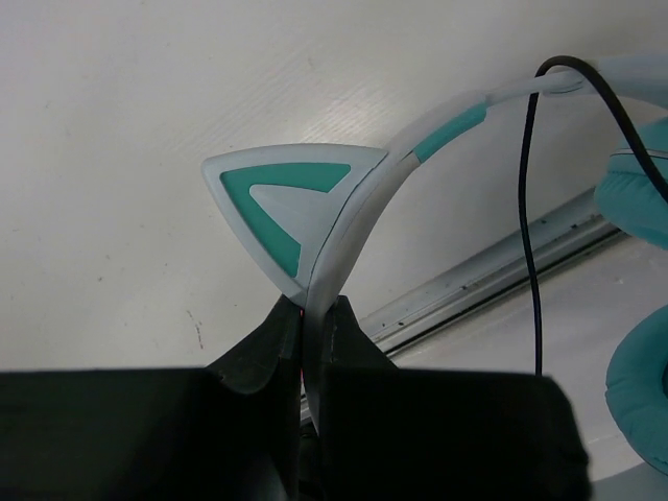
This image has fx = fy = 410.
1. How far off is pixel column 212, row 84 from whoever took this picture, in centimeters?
The distance from the camera to pixel column 212, row 84 is 30.7 centimeters.
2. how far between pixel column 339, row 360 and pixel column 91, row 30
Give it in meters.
The 3D distance between pixel column 339, row 360 and pixel column 91, row 30 comes to 0.353 meters.
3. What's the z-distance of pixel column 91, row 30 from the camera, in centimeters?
Pixel column 91, row 30 is at a depth of 31.2 centimeters.
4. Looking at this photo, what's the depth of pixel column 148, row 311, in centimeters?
Measured from the camera, pixel column 148, row 311 is 38.2 centimeters away.
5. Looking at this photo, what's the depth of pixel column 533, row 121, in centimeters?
In camera coordinates, pixel column 533, row 121 has a depth of 27.4 centimeters.
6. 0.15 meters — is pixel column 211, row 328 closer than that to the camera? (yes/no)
No
